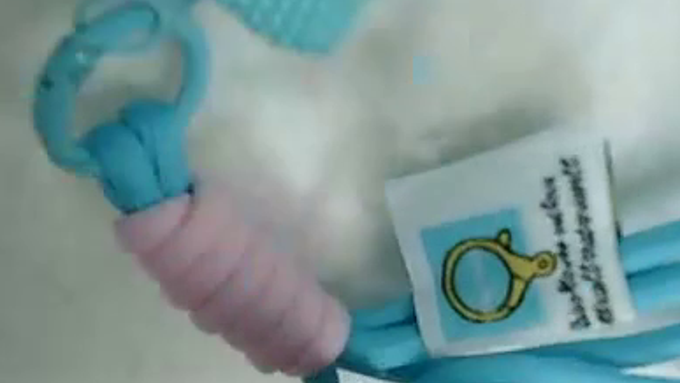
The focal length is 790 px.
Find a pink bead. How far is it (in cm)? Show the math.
Position in the image: (229, 297)
Opposite edges: (152, 210), (333, 361)
Size in the image = sqrt((333 - 152)^2 + (361 - 210)^2) = 236 px
Physical size ≈ 4.2 cm
Distance = focal length * physical size / size in the image = 790 * 4.2 / 236 = 14.1 cm
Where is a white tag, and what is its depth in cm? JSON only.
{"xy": [510, 248], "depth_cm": 14.0}
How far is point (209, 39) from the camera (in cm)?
12.8
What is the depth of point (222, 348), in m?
0.16
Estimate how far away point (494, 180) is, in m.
0.13
